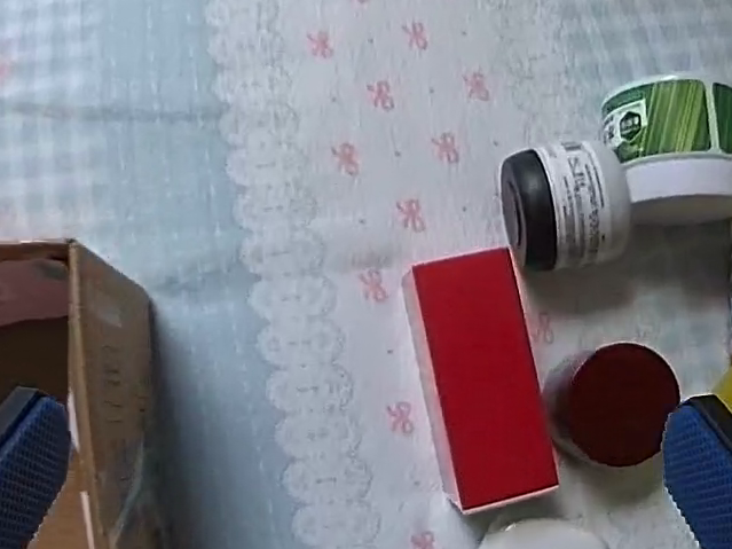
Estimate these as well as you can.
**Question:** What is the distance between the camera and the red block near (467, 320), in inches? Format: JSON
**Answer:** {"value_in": 10.9}

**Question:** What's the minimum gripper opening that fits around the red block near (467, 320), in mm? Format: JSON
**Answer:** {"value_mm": 45}

